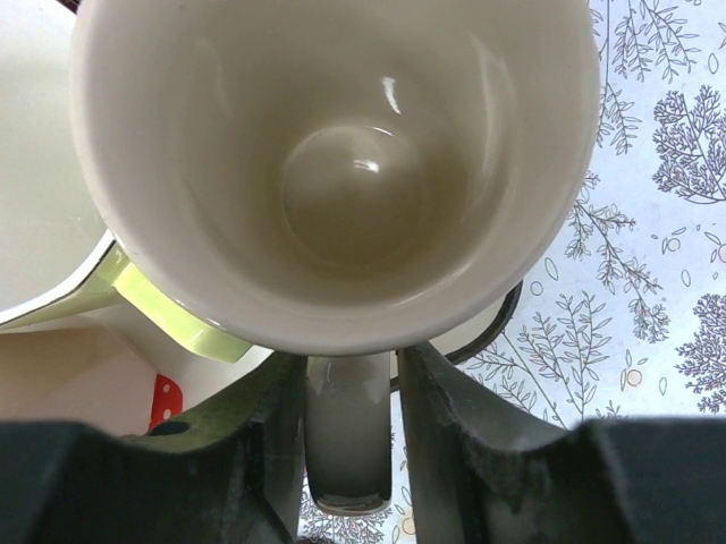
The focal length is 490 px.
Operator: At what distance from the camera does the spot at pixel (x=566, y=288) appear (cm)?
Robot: 22.7 centimetres.
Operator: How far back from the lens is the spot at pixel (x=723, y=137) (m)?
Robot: 0.227 metres.
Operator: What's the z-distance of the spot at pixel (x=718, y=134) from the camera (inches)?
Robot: 9.0 inches.
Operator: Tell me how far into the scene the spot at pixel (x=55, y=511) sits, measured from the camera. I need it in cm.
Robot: 3.0 centimetres.
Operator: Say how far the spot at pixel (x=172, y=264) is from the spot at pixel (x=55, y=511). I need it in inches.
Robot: 2.4 inches.
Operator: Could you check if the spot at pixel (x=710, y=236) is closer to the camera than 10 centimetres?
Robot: No.
